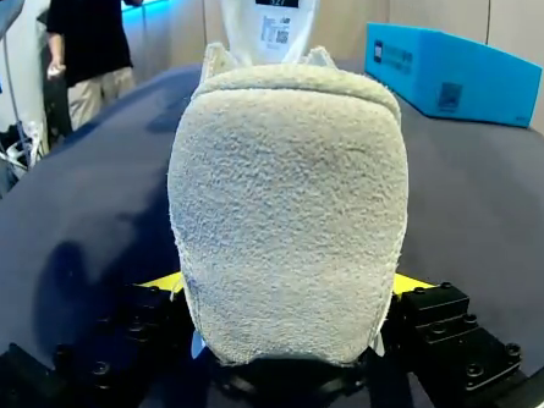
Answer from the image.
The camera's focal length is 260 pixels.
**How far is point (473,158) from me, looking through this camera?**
239 mm

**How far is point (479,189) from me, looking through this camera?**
193 mm

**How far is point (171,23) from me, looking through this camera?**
1474 mm

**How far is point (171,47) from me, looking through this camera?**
1598 mm

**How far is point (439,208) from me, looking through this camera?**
182 mm

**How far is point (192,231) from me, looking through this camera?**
65 mm

